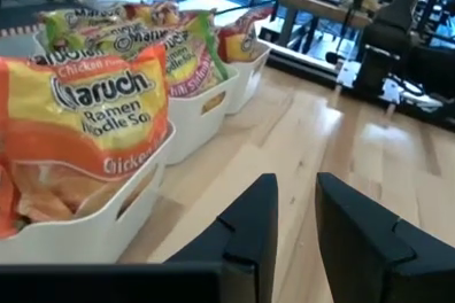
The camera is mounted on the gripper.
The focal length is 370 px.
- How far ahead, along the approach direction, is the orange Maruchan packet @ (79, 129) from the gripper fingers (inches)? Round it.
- 4 in
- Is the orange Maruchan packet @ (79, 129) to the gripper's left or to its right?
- left
